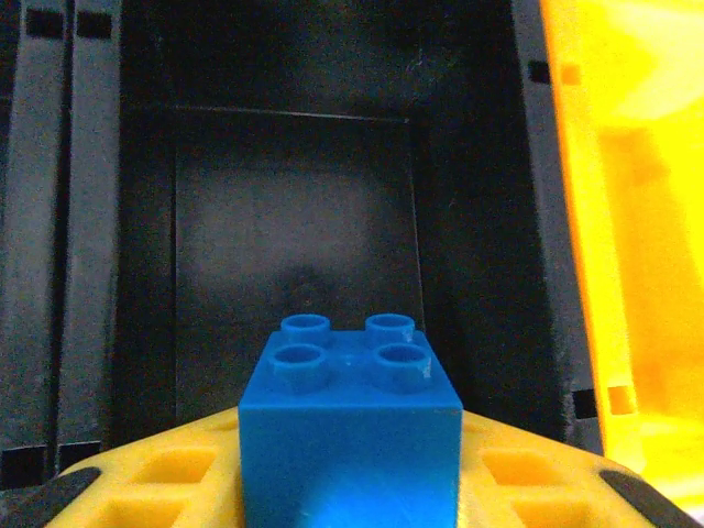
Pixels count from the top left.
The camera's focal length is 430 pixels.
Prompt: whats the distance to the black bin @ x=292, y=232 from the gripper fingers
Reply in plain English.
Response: Distance is 0.096 m.

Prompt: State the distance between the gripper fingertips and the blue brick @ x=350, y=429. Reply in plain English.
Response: Something like 0.034 m.

